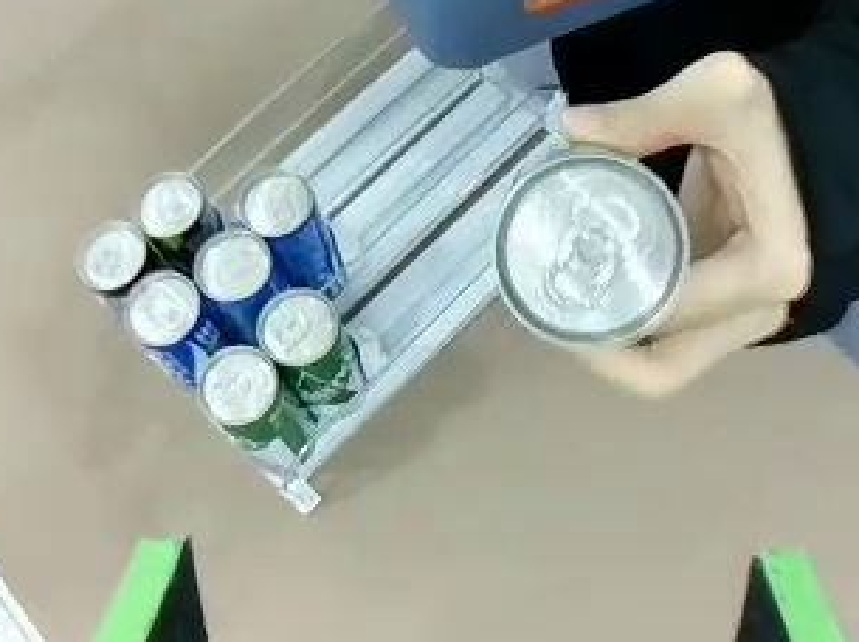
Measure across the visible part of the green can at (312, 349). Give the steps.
Real size ~ 4.8 cm
Endpoints: (279, 372), (342, 330)
Apparent size = sqrt((342 - 279)**2 + (372 - 330)**2) = 76 px
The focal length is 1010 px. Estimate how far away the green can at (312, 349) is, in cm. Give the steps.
Depth = focal length * real size / apparent size = 1010 * 4.8 / 76 = 63.8 cm
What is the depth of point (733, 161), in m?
0.368
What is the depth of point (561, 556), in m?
0.701
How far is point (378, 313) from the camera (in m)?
0.780
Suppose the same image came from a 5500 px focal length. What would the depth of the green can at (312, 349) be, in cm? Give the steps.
Depth = focal length * real size / apparent size = 5500 * 4.8 / 76 = 347.4 cm
